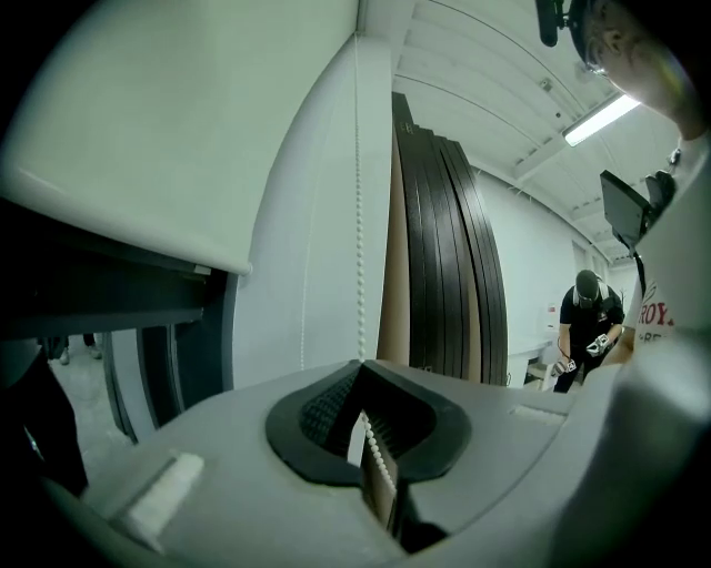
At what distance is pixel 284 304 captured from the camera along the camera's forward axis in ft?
0.835

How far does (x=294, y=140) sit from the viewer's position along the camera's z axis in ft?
0.944

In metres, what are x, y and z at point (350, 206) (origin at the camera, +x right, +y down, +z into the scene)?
(-0.012, -0.134, 0.284)

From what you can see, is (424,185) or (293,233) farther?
(424,185)

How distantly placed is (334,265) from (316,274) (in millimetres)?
34

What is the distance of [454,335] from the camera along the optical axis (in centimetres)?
44.4

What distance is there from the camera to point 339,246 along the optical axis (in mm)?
274

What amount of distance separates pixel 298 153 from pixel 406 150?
282 mm

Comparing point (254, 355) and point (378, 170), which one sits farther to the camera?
point (378, 170)

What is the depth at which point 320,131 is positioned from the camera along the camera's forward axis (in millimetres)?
296

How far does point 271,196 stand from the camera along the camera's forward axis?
26.9 centimetres

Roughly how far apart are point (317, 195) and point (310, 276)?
0.486 ft

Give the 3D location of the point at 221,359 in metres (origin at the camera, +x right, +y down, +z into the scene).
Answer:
(-0.217, 0.126, 0.210)

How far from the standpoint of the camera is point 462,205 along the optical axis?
1.636 ft

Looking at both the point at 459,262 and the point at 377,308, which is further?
the point at 459,262

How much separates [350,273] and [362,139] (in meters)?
0.306

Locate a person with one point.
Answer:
(588, 323)

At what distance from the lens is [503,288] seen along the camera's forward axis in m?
0.480
